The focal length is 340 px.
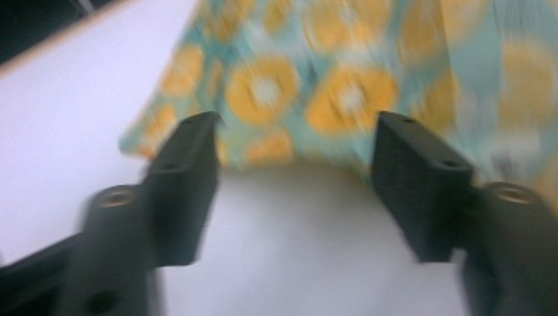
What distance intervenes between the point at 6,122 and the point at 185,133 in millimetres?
298

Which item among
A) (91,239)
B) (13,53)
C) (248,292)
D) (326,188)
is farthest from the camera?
(13,53)

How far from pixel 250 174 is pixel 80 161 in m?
0.138

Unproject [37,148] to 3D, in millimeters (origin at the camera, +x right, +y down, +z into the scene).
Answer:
(-198, -8, 269)

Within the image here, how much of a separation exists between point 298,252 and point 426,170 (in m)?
0.114

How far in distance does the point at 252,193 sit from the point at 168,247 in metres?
0.121

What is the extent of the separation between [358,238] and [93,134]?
0.724 feet

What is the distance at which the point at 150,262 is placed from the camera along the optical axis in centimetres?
6.1

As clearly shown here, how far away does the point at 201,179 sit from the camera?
94 millimetres

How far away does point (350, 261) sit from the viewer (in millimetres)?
172

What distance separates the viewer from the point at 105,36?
0.363 meters

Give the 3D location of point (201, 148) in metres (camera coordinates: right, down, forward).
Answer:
(-0.022, -0.003, 0.093)

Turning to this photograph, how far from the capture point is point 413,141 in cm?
8.9

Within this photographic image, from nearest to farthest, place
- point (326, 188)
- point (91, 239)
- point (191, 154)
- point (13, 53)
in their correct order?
point (91, 239) < point (191, 154) < point (326, 188) < point (13, 53)

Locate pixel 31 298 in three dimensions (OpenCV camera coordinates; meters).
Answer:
(-0.050, 0.028, 0.067)

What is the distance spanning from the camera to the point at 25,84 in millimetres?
333

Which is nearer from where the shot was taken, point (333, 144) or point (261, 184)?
point (333, 144)

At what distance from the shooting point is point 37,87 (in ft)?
1.067

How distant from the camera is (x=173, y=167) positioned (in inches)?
3.24

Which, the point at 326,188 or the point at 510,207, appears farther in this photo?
the point at 326,188

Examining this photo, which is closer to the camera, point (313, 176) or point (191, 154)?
point (191, 154)

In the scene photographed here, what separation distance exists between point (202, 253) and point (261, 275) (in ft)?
0.121

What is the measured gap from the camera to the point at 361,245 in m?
0.176
